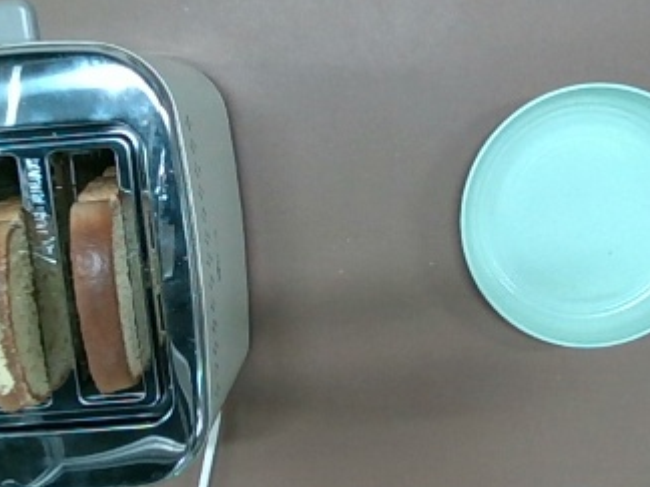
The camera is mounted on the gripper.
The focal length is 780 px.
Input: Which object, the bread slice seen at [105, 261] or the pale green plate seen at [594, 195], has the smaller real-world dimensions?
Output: the bread slice
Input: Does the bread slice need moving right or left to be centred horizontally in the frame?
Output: right
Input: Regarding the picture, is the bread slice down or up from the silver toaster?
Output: down
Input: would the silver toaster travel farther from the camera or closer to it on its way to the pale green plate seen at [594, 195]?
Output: farther
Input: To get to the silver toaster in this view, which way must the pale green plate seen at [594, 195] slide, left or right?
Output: left
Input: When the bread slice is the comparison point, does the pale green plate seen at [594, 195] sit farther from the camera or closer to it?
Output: farther
